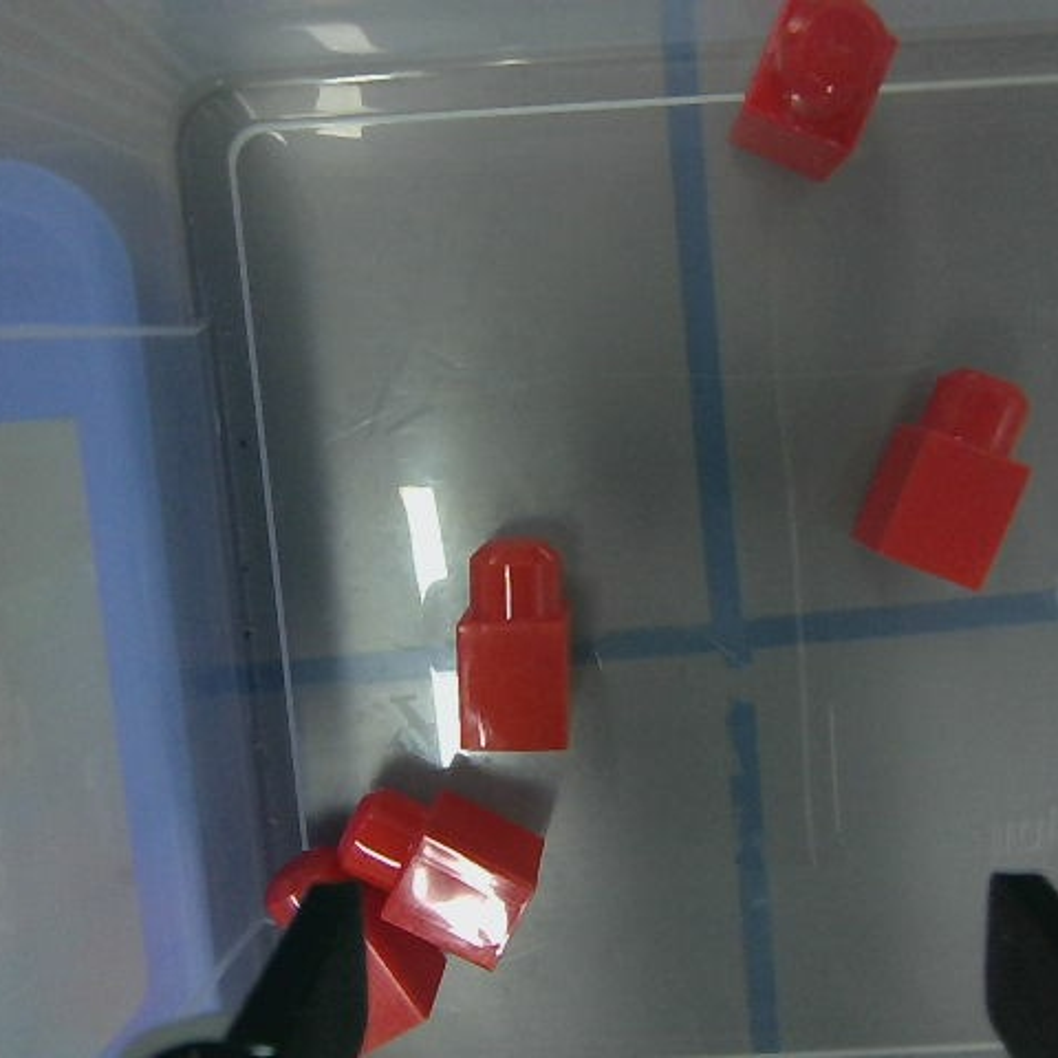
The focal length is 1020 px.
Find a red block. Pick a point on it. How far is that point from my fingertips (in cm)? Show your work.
Where the fingertips would meet: at (669, 899), depth ≈ 16.0 cm
Red block: at (827, 56), depth ≈ 25.2 cm
Forward = object depth - fingertip depth = 25.2 - 16.0 = 9.2 cm
Right of the fingertips ≈ 4.6 cm
Down from the fingertips ≈ -17.5 cm
Total distance = sqrt(forward^2 + right^2 + down^2) = sqrt(9.2^2 + 4.6^2 + (-17.5)^2) = 20.3 cm
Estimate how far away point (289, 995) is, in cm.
11.5
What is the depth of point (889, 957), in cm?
33.7
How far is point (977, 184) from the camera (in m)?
0.297
